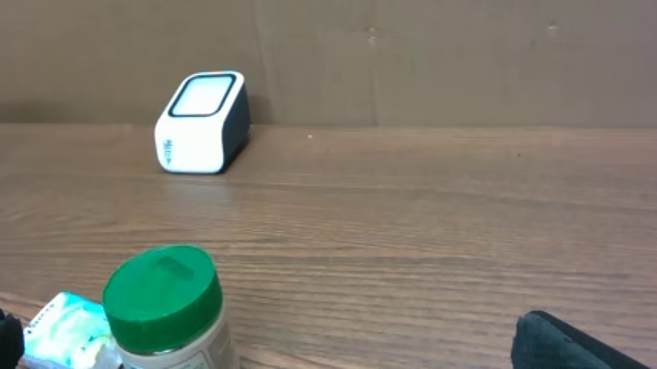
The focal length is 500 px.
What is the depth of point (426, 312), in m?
0.34
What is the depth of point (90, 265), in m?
0.46
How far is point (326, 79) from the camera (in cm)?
64.7
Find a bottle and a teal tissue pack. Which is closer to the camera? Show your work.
Bottle: pixel (162, 294), depth ≈ 27.3 cm
Teal tissue pack: pixel (70, 343), depth ≈ 32.6 cm
Comparison: 27.3 < 32.6
Closer to the camera: bottle
